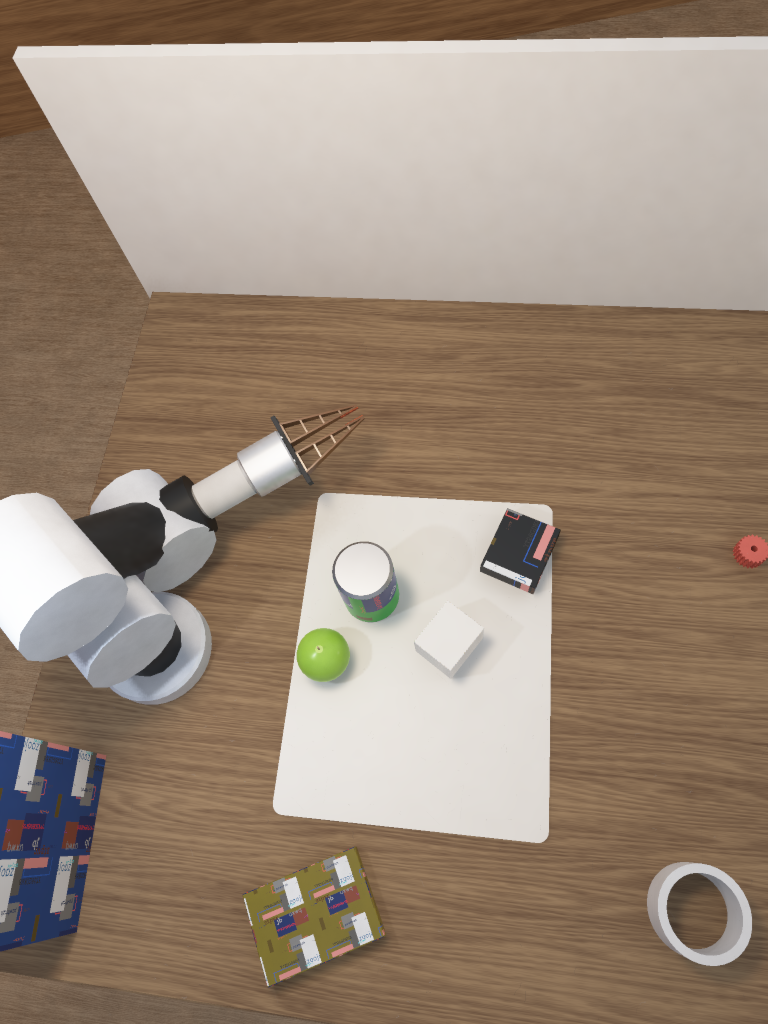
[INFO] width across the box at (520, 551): 2.9 inches
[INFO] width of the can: 2.7 inches
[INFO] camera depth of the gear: 37.1 inches
